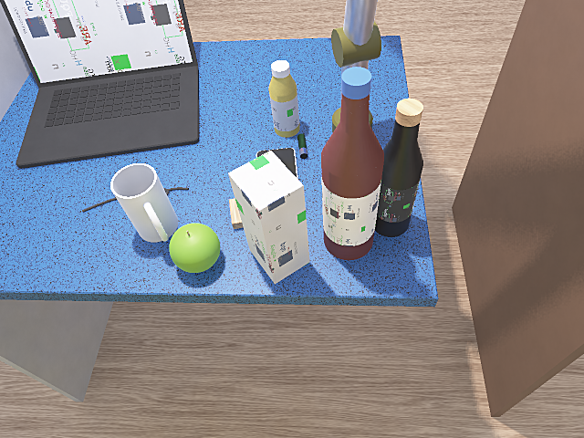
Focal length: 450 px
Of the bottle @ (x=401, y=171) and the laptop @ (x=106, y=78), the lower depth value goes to the bottle.
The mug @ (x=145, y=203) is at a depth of 25.4 inches.
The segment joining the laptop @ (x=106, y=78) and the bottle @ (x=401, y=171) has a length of 27.5 inches.
